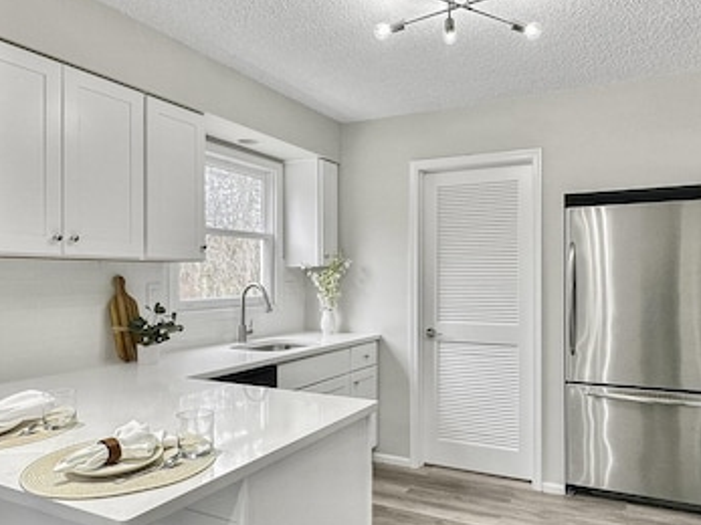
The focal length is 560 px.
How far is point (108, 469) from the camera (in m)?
1.149
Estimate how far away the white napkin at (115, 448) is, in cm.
119.5
